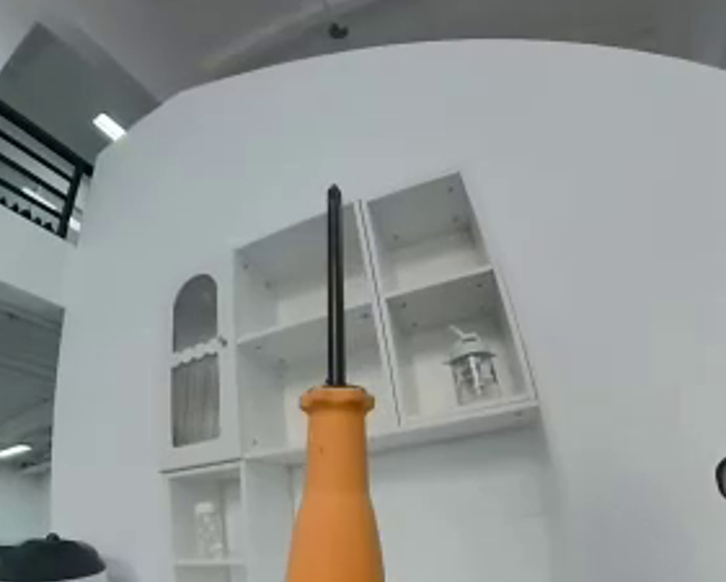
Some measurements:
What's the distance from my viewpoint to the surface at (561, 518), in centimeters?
It's about 76.7 cm away.

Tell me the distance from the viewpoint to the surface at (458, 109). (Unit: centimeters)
About 145.3 cm.

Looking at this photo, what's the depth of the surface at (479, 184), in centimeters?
It's 127.2 cm away.

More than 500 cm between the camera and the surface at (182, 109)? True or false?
false

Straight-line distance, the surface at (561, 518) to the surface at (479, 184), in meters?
Looks like 0.996 m.

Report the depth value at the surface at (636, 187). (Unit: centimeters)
Maybe 110.7 cm.

